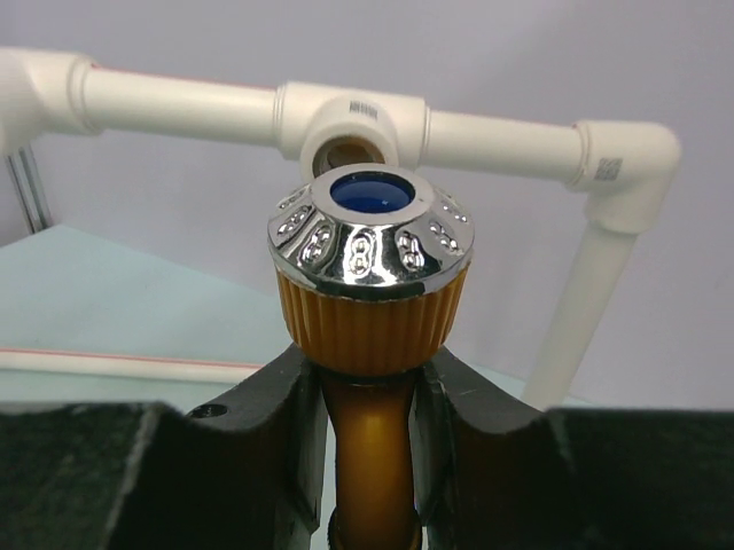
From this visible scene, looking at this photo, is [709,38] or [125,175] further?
[125,175]

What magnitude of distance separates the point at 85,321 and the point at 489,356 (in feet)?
1.874

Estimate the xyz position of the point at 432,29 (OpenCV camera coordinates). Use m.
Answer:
(0.061, -0.252, 0.450)

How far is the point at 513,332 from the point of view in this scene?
0.584 m

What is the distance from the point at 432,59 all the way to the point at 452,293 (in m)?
0.438

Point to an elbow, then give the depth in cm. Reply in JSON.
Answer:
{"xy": [625, 160], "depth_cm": 18.9}

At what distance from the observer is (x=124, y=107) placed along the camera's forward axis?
0.186 metres

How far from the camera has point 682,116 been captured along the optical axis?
410 millimetres

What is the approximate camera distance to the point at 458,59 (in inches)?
17.88

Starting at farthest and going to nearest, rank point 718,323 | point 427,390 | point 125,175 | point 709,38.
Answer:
1. point 125,175
2. point 718,323
3. point 709,38
4. point 427,390

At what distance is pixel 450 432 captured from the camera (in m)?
0.060

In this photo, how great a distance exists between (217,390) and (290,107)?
0.453 metres

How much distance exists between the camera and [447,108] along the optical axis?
48.1cm

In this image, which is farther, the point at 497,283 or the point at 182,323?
the point at 182,323

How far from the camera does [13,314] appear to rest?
0.627 metres

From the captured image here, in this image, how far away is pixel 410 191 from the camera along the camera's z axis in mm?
102

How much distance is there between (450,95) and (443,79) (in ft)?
0.058

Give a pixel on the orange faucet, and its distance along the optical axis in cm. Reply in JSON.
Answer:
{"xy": [369, 298], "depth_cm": 8.4}

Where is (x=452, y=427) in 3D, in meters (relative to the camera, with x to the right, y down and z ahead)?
(0.012, 0.022, 0.064)
